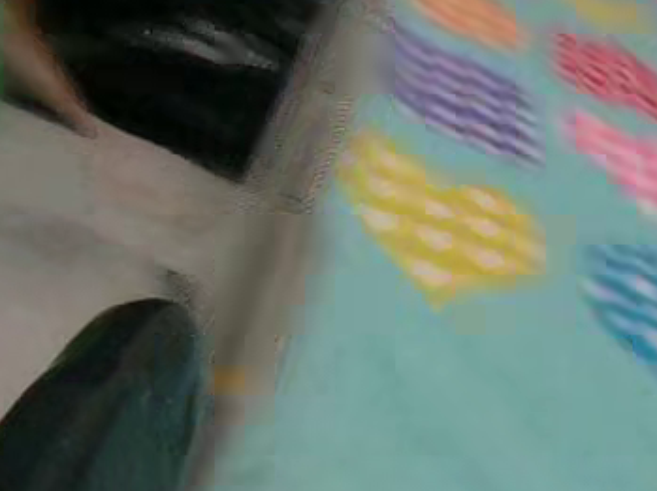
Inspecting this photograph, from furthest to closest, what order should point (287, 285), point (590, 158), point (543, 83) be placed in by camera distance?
point (543, 83) → point (590, 158) → point (287, 285)

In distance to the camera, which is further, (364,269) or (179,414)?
(364,269)

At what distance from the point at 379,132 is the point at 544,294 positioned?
0.457ft

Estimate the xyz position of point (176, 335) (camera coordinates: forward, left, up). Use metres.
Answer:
(0.095, 0.018, -0.011)

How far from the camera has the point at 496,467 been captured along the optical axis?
29.9 cm

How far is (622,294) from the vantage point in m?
0.43

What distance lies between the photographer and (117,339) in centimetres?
8.7

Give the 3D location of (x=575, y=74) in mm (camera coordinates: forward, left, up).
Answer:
(662, -215, 148)

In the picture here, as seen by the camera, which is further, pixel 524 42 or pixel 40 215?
pixel 40 215

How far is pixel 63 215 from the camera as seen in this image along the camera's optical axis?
36.70 inches

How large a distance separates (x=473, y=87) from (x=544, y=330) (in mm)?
246

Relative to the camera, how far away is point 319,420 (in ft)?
0.93

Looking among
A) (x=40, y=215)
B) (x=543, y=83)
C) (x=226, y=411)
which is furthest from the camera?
(x=40, y=215)

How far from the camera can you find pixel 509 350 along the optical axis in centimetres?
35.8

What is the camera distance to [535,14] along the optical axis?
0.74 m

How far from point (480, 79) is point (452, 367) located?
30.9 centimetres

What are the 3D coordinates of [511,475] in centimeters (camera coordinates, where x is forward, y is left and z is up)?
(29.8, -7.4, -9.3)

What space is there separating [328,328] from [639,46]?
0.61 meters

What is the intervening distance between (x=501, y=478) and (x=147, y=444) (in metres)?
0.24

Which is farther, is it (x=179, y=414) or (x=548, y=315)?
(x=548, y=315)

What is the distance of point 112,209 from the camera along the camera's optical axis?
0.96 meters

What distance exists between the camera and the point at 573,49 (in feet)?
2.32

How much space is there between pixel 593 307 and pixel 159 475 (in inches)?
14.21
